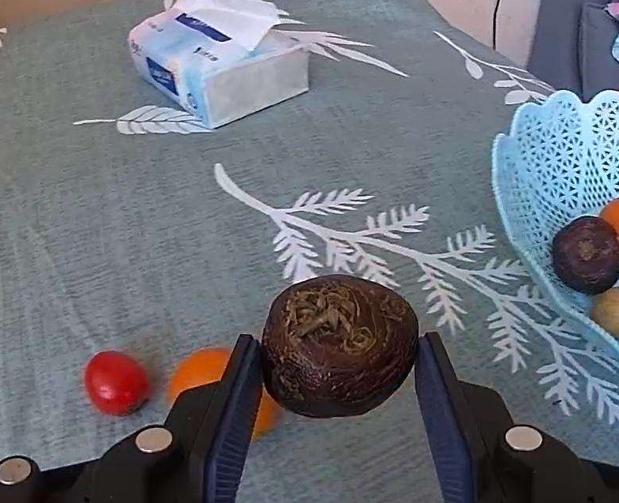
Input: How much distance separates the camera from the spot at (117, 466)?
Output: about 7.3 cm
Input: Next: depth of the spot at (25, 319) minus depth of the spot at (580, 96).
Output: about -112.2 cm
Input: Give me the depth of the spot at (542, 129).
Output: about 27.1 cm
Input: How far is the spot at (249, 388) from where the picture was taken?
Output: about 10.7 cm
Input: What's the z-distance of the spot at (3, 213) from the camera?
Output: about 26.1 cm
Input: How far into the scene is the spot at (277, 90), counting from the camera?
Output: about 34.4 cm
